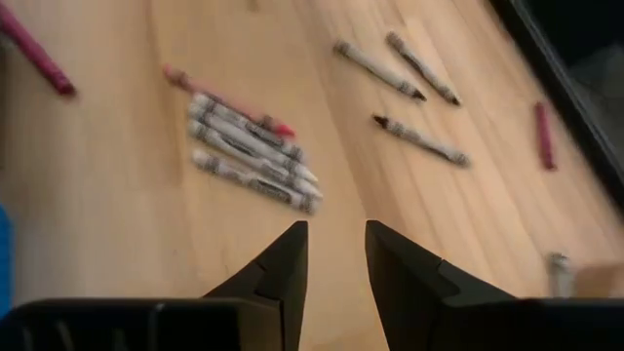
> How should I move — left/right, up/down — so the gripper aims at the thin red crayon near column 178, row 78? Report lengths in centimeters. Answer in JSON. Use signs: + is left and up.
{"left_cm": 9.6, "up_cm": 4.4}
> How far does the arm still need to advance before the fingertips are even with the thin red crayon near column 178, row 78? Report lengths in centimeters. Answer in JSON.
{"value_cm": 11.6}
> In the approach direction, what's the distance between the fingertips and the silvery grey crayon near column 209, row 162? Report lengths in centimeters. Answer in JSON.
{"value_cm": 8.1}
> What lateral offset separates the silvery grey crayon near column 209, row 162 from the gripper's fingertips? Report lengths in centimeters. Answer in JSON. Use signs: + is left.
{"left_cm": 7.1}
